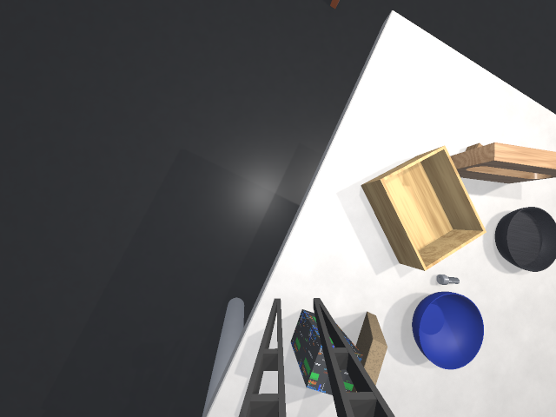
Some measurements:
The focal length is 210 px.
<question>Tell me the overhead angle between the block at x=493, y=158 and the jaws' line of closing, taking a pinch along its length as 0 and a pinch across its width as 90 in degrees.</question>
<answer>about 5 degrees</answer>
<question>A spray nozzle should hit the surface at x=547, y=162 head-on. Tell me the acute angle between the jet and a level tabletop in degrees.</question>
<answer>about 89 degrees</answer>
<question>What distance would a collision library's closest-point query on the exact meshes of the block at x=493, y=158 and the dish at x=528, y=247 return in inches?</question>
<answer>about 2.0 inches</answer>
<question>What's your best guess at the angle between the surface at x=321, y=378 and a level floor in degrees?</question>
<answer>about 0 degrees</answer>
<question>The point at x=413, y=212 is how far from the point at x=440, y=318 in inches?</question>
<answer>about 8.2 inches</answer>
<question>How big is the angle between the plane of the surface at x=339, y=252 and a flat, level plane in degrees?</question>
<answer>about 0 degrees</answer>
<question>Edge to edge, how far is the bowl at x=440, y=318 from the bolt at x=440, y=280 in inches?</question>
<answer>about 0.6 inches</answer>
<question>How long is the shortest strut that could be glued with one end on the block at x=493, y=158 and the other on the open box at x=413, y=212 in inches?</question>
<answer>about 0.7 inches</answer>
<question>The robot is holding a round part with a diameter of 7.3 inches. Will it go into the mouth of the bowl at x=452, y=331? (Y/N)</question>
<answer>N</answer>
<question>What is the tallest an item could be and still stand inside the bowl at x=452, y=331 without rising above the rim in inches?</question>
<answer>about 1.6 inches</answer>
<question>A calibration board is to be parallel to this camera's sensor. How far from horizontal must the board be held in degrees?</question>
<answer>about 9 degrees</answer>
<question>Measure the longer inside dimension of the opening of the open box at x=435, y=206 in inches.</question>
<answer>about 6.1 inches</answer>
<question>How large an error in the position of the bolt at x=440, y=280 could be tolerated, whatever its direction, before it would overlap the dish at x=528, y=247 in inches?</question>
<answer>about 4.3 inches</answer>
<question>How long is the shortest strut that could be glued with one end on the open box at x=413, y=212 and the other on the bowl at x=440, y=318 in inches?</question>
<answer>about 2.3 inches</answer>
